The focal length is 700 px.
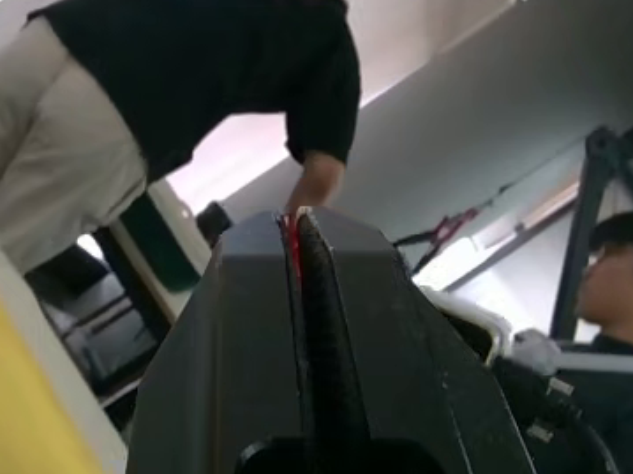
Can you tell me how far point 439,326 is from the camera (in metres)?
0.076

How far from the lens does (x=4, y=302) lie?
635mm

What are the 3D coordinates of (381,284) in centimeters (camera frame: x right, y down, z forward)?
(0.7, 0.5, 7.9)

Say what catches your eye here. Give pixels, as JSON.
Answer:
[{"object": "red fuse", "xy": [291, 244]}]

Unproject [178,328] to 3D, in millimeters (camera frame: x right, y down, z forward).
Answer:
(-16, 10, 78)

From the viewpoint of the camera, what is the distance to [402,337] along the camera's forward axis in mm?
72

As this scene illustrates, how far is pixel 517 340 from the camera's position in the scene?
276 millimetres

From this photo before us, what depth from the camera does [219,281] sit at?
0.252 feet

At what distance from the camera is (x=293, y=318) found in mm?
72

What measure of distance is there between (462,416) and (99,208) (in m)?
1.034

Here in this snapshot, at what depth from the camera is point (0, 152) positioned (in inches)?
39.70

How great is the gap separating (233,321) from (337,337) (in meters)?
0.011

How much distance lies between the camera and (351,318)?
0.237ft
